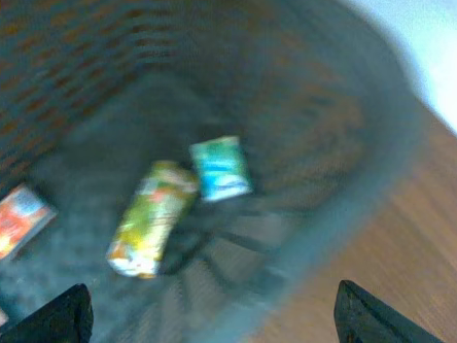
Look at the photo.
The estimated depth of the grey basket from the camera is 36.0 cm.
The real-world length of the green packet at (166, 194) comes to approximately 13.7 cm.
